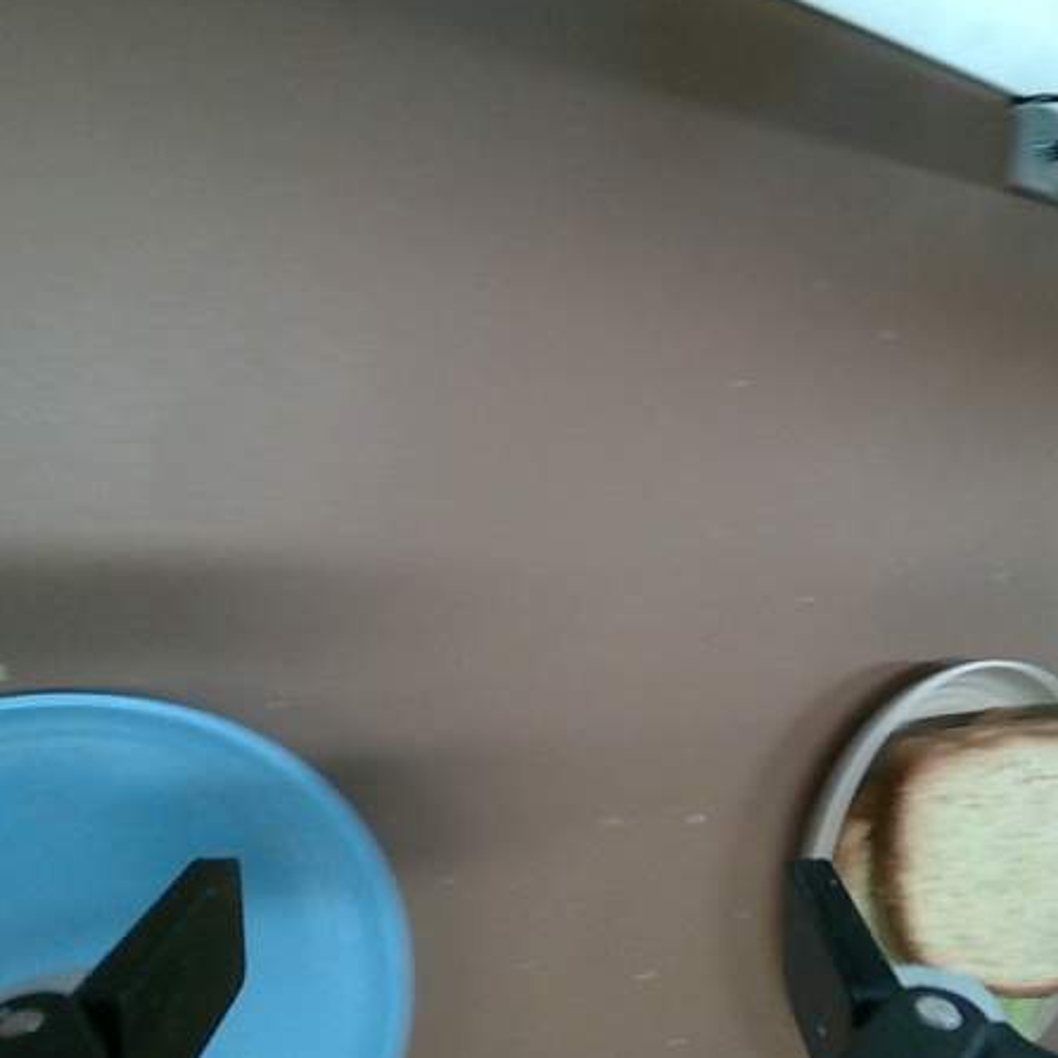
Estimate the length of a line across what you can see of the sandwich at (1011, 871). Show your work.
Real size ≈ 11.5 cm
Edges: (989, 716), (1029, 995)
Apparent size = √((1029 - 989)² + (995 - 716)²) = 282 px
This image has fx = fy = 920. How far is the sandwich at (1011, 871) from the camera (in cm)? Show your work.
Distance from the camera = focal length · real size / apparent size = 920 · 11.5 / 282 = 37.5 cm
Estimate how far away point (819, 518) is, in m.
0.392
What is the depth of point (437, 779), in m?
0.315
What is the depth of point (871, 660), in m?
0.412
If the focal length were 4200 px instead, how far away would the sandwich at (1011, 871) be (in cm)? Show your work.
Distance from the camera = focal length · real size / apparent size = 4200 · 11.5 / 282 = 171.3 cm
